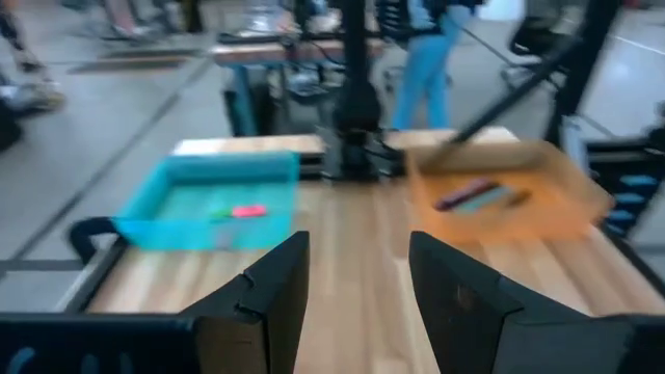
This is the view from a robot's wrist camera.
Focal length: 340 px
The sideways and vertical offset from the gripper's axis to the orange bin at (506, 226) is 23.5 cm right and 15.8 cm down.
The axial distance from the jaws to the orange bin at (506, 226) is 33.9 cm.
